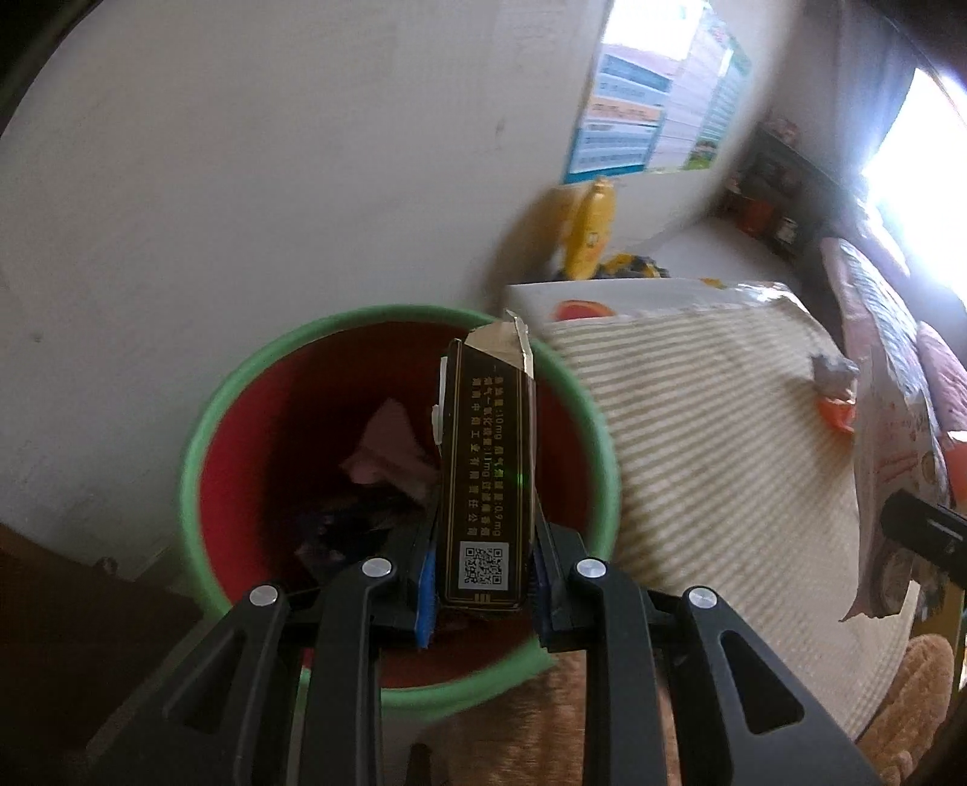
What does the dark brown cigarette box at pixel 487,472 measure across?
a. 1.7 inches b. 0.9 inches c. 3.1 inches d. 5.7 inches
b
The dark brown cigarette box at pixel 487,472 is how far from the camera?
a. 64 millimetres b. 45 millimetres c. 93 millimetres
c
